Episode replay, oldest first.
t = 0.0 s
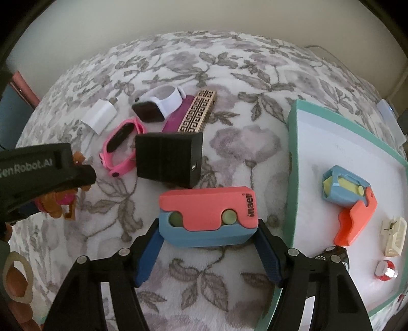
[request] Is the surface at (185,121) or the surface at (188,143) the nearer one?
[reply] surface at (188,143)
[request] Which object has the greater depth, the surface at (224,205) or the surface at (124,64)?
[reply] surface at (124,64)
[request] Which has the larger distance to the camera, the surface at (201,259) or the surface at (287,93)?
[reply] surface at (287,93)
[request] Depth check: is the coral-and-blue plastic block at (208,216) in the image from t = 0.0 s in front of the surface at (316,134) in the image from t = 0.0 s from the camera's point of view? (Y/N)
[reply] Y
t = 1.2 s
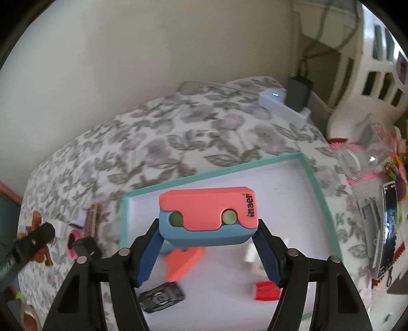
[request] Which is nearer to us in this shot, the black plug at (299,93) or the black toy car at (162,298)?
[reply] black toy car
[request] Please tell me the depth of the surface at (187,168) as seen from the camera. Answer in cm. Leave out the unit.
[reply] 27.1
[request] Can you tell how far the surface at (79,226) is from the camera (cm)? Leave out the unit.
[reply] 23.7
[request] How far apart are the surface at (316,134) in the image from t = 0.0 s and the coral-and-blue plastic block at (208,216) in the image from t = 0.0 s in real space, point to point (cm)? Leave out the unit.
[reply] 15.8
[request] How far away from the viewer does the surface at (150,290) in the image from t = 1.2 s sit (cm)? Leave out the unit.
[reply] 16.5
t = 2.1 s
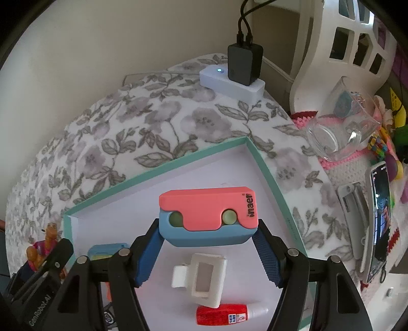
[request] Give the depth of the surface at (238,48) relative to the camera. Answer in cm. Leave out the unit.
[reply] 16.0
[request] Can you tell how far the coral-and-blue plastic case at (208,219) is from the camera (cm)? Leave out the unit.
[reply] 10.4
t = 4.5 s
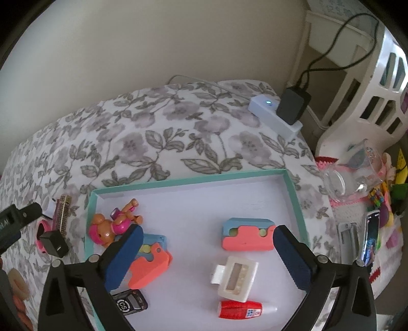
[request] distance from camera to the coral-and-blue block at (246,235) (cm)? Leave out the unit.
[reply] 17.8
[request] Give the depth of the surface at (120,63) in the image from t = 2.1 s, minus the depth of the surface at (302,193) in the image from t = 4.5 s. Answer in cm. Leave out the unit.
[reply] 5.4
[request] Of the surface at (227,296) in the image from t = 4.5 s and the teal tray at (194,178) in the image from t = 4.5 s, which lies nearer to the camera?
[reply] surface at (227,296) in the image from t = 4.5 s
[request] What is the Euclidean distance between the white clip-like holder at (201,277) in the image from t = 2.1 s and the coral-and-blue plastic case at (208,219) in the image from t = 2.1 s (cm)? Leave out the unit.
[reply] 7.1
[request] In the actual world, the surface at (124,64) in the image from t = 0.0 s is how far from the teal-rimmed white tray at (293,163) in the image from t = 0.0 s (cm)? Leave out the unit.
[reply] 37.5
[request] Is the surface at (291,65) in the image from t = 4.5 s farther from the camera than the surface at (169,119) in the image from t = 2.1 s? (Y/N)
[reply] Y
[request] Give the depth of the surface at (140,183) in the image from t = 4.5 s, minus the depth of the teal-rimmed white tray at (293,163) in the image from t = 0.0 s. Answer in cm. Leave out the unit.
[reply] 8.0
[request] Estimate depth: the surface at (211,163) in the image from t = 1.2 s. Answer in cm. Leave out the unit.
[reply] 27.0
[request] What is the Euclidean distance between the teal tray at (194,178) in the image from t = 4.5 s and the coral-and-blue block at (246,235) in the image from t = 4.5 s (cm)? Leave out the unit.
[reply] 9.9
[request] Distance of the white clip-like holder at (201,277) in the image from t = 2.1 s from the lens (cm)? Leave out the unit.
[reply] 12.7
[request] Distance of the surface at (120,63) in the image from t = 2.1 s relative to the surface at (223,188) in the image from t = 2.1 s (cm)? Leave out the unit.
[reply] 43.2
